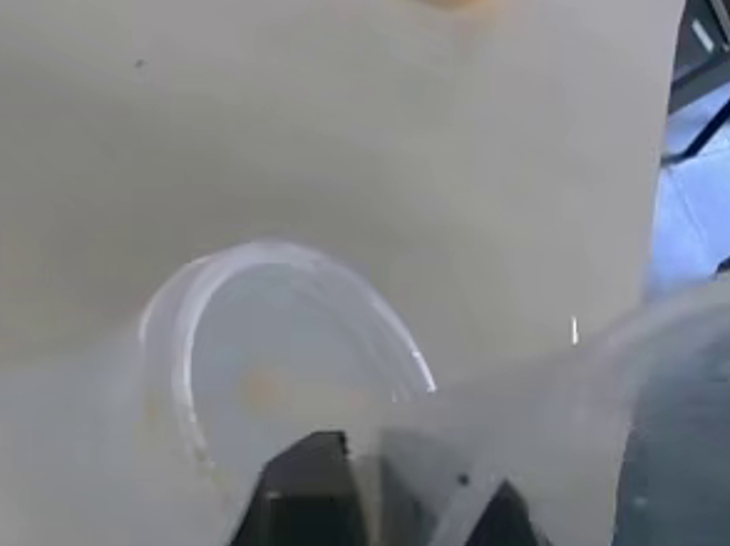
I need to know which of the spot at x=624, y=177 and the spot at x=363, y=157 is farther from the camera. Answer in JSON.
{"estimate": "spot at x=624, y=177"}
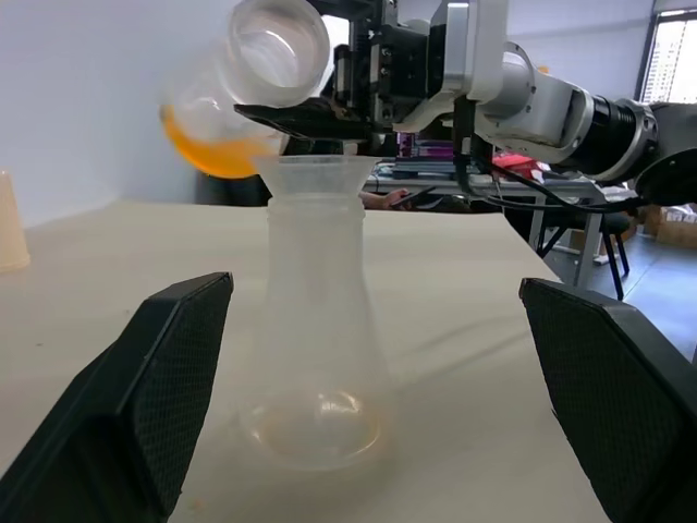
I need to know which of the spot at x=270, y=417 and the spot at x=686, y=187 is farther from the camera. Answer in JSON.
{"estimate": "spot at x=686, y=187"}
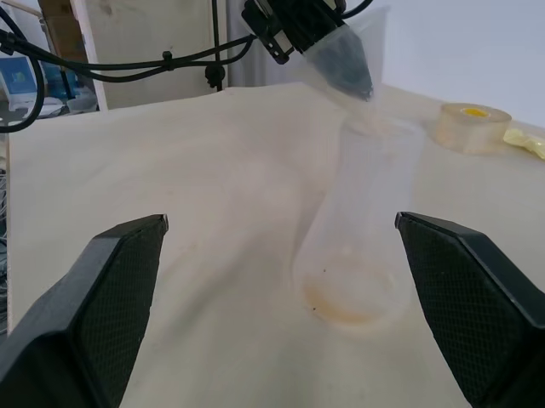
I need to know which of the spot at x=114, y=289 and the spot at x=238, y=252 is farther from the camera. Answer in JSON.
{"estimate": "spot at x=238, y=252"}
